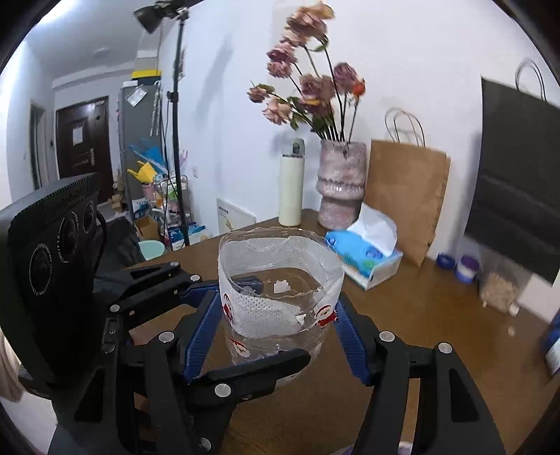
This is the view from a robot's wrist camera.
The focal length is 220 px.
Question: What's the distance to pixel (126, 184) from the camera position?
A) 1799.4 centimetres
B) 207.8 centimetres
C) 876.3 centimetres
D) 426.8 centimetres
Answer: B

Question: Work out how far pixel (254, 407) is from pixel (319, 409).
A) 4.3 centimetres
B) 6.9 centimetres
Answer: B

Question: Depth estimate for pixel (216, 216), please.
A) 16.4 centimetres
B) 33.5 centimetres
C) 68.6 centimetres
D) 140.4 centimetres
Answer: D

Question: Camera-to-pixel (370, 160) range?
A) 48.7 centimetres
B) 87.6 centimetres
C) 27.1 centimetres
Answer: A

